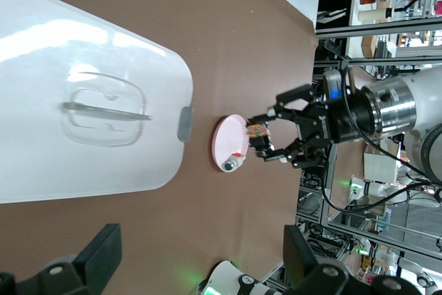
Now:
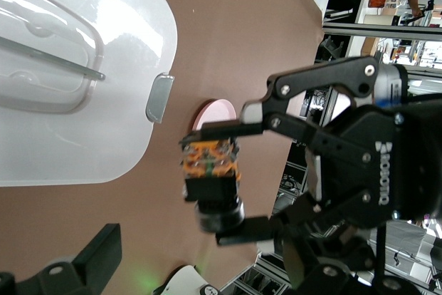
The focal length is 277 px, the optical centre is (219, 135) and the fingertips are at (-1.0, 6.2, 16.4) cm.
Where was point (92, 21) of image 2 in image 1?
[138, 83]
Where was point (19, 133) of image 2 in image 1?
[106, 160]
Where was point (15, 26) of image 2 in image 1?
[98, 97]
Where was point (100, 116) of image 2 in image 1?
[150, 143]
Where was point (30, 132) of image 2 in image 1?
[111, 159]
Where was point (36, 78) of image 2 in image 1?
[112, 125]
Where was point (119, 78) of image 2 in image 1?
[158, 116]
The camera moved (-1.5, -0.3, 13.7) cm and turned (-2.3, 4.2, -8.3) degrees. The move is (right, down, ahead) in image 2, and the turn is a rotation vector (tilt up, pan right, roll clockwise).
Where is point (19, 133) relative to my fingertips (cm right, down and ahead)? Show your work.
In image 1: (106, 160)
Lens distortion: small
Corrected for the turn = (106, 160) rotated by (2.3, -4.2, 8.3) degrees = (80, 131)
Disparity in x = 80 - 19 = 61 px
Pixels from centre = 80 - 219 = -139 px
Depth = (focal length * move right - pixels from centre * move ahead) / disparity = (277 * (-1.5) - (-139) * 13.7) / 61 = (-415.5 - (-1904.3)) / 61 = 1488.8 / 61 = 24.4 cm
Right of the camera ≈ -17.9 cm
Down from the camera ≈ -0.2 cm
Offset = (right, down, depth) - fingertips = (-17.9, -0.2, 24.4) - (-1.0, 6.2, 16.4) = (-16.9, -6.4, 8.0) cm
Is that point where the fingertips would close? no
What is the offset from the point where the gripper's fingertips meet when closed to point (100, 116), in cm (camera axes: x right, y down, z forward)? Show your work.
In image 1: (150, 143)
Lens distortion: small
Corrected for the turn = (150, 143) rotated by (2.3, -4.2, 8.3) degrees = (128, 120)
Disparity in x = 128 - 100 = 28 px
Pixels from centre = 128 - 219 = -91 px
Depth = (focal length * move right - pixels from centre * move ahead) / disparity = (277 * (-1.5) - (-91) * 13.7) / 28 = (-415.5 - (-1246.7)) / 28 = 831.2 / 28 = 29.7 cm
Right of the camera = (x - centre x) * depth / focal length = (100 - 219) * 29.7 / 277 = -12.8 cm
Down from the camera = (y - centre y) * depth / focal length = (116 - 135) * 29.7 / 277 = -2.0 cm
Offset = (right, down, depth) - fingertips = (-12.8, -2.0, 29.7) - (-1.0, 6.2, 16.4) = (-11.8, -8.2, 13.3) cm
Is that point where the fingertips would close? no
